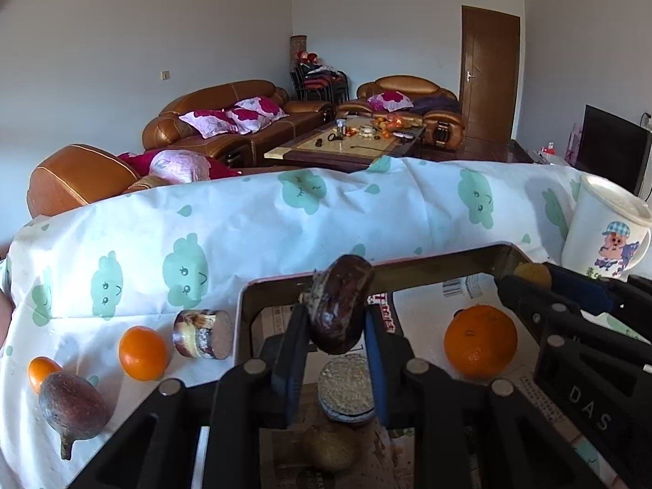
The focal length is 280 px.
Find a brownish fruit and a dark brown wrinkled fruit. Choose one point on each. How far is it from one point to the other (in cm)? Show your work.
Brownish fruit: pixel (331, 448), depth ≈ 10.2 cm
Dark brown wrinkled fruit: pixel (342, 309), depth ≈ 10.3 cm
Difference across the image ≈ 6.7 cm
Depth difference = 10.3 − 10.2 = 0.1 cm
Total distance = √(difference across the image² + depth difference²) = √(6.7² + 0.1²) = 6.7 cm
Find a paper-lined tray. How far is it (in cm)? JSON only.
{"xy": [437, 259], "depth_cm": 18.7}
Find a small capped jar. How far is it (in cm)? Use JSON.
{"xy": [347, 390], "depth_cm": 12.2}
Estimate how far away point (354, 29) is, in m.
3.361
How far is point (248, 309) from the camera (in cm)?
16.3
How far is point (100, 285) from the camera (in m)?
0.198
